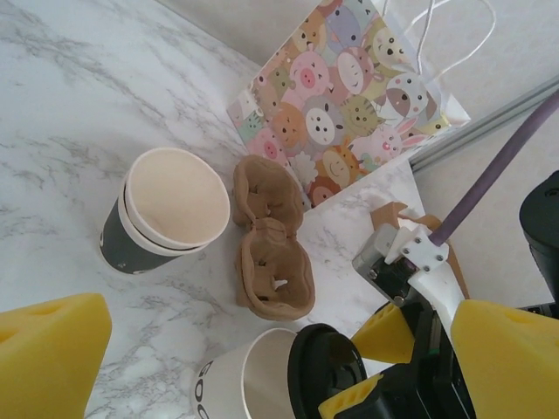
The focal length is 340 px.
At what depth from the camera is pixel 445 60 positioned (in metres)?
0.72

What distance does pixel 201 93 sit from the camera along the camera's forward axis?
1.746 feet

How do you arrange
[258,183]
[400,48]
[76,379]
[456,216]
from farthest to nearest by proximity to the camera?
[258,183]
[400,48]
[456,216]
[76,379]

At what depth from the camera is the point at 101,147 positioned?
0.39 metres

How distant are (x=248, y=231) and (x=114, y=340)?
0.593 feet

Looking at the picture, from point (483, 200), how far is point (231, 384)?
2.728 ft

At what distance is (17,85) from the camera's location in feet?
1.16

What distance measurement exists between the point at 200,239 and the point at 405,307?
16.6 centimetres

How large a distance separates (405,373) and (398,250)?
66mm

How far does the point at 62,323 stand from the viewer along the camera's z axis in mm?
76

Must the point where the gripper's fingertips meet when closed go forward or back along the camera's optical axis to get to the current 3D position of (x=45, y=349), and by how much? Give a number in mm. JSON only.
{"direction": "back", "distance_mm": 24}

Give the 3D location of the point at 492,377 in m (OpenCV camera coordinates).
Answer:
(0.050, 0.039, 0.078)

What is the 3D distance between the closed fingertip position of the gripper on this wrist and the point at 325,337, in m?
0.19

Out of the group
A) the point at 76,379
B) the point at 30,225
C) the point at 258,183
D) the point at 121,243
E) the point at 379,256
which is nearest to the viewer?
the point at 76,379

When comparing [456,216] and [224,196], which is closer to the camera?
[456,216]

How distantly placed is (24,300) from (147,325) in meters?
0.10

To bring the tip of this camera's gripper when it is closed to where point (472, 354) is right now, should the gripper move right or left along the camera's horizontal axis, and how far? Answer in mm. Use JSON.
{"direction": "right", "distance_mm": 48}

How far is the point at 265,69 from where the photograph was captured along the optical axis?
1.578 feet

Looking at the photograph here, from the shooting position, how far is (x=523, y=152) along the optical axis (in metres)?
0.82

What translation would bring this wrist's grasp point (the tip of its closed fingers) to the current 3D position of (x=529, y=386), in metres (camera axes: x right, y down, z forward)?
(0.049, 0.006, -0.028)

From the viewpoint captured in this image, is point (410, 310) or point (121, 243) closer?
point (410, 310)

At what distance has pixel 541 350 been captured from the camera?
0.07 meters

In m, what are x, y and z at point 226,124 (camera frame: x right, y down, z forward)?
(-0.081, -0.132, 0.539)

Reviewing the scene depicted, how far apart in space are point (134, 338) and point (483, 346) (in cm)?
31.7

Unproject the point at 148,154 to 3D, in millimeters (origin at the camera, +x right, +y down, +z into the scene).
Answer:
(-102, -42, 268)

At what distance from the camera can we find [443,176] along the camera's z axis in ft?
3.18

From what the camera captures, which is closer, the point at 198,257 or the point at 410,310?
the point at 410,310
